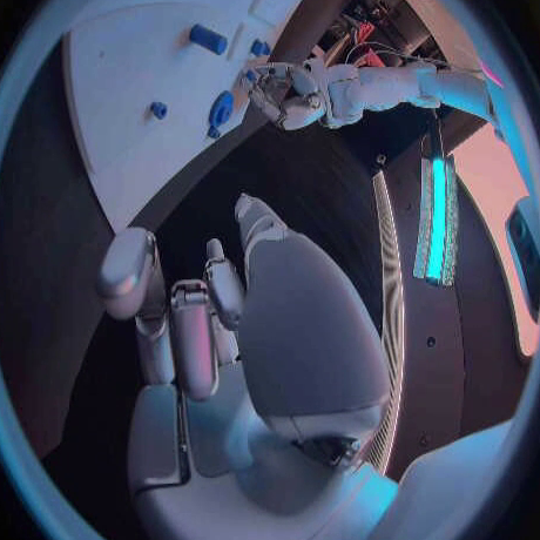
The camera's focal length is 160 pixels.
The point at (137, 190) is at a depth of 17 centimeters.
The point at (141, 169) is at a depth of 15 centimeters.
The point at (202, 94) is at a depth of 16 centimeters.
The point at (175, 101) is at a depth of 13 centimeters.
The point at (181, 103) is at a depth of 14 centimeters.
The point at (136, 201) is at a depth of 17 centimeters.
